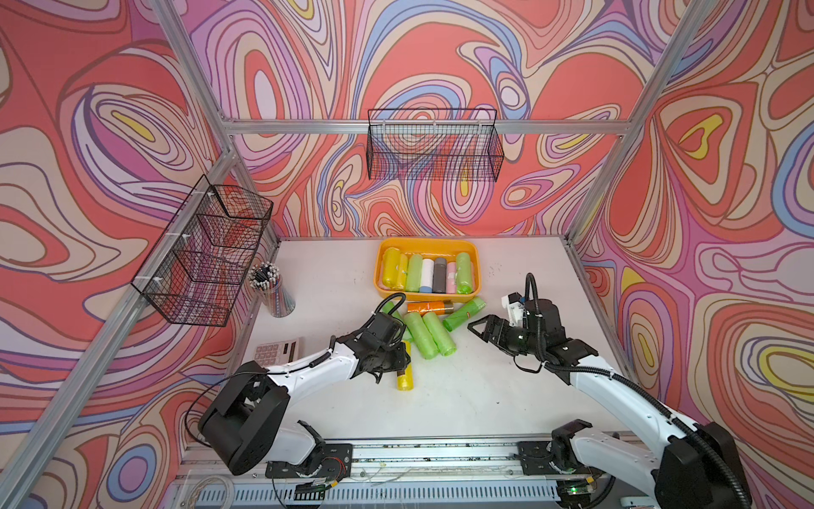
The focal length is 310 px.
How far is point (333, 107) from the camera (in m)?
0.89
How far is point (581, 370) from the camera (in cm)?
55.7
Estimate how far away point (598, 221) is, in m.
1.10
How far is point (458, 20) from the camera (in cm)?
75.2
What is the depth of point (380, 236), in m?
1.25
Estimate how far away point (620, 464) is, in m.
0.53
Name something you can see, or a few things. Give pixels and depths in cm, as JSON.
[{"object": "pink trash bag roll", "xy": [450, 267], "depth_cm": 107.2}, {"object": "grey trash bag roll", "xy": [440, 266], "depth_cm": 108.9}, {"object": "white blue trash bag roll", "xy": [427, 284], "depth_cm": 102.9}, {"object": "cup of pens", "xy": [266, 281], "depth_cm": 87.1}]
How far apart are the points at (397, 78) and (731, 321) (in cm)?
95.5
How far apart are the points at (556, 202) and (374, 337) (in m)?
0.87
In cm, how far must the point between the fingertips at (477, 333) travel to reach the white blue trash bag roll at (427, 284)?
26.4
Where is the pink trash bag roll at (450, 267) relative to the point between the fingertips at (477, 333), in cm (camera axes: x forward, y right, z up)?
24.4, -3.9, 17.7
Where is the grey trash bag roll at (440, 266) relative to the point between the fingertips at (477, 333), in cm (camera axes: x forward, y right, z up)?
26.1, -7.4, 18.0
